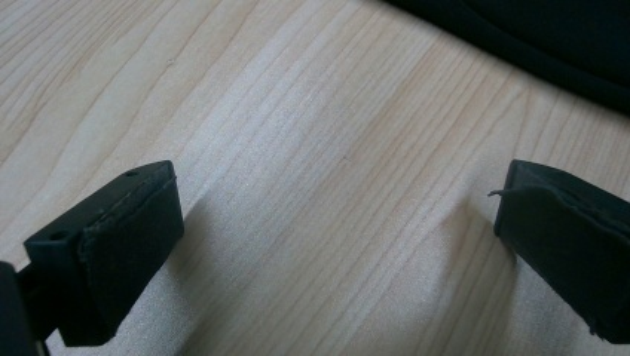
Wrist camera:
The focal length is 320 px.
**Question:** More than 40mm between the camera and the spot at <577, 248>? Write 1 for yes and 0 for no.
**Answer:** 1

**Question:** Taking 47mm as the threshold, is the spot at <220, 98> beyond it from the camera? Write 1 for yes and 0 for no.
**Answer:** 1

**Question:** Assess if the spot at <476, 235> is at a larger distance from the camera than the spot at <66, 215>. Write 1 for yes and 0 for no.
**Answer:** 1

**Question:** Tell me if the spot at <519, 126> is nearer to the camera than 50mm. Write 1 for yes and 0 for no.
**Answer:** 0

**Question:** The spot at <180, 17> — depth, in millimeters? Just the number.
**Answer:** 129

